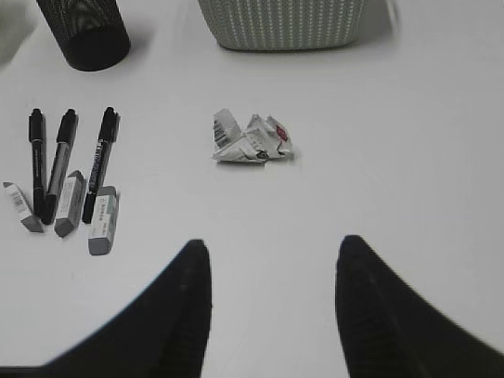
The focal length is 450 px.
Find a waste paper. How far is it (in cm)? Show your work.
Position in the image: (252, 139)
Endpoints: (213, 136), (289, 137)
Size in the image = √((289 - 213)² + (137 - 136)²) = 76 px
Real size ≈ 7.1 cm
Distance = focal length × real size / size in the image = 450 × 7.1 / 76 = 42.0 cm
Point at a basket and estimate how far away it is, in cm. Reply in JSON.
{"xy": [287, 11], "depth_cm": 46.1}
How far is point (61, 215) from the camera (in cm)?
37.8
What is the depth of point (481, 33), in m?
0.51
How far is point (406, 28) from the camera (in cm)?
51.9
